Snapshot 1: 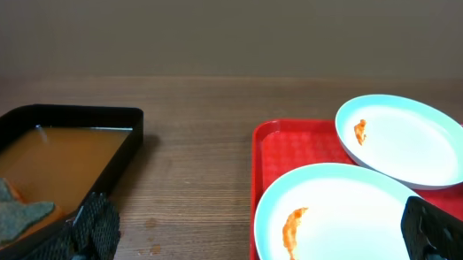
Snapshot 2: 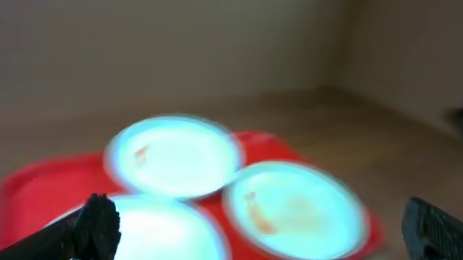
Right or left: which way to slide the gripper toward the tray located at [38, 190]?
left
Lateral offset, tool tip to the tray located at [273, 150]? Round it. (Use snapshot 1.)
right: 2 centimeters
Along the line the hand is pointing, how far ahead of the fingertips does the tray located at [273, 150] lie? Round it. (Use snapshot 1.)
26 centimeters
